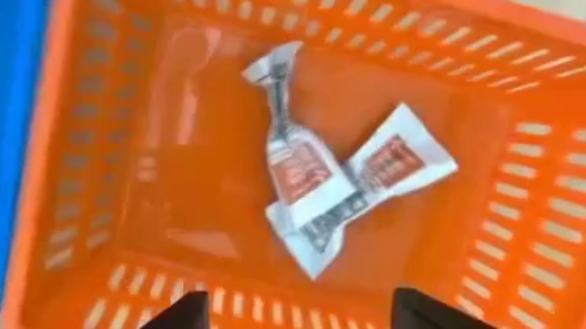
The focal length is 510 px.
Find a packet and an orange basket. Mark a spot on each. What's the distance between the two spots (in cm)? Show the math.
Packet: at (314, 187), depth ≈ 16.2 cm
Orange basket: at (553, 101), depth ≈ 15.1 cm
Difference across the image ≈ 7.5 cm
Depth difference = 16.2 − 15.1 = 1.1 cm
Distance = √(difference across the image² + depth difference²) = √(7.5² + 1.1²) = 7.6 cm
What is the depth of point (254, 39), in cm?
16.7
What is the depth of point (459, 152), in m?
0.175
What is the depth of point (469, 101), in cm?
17.0
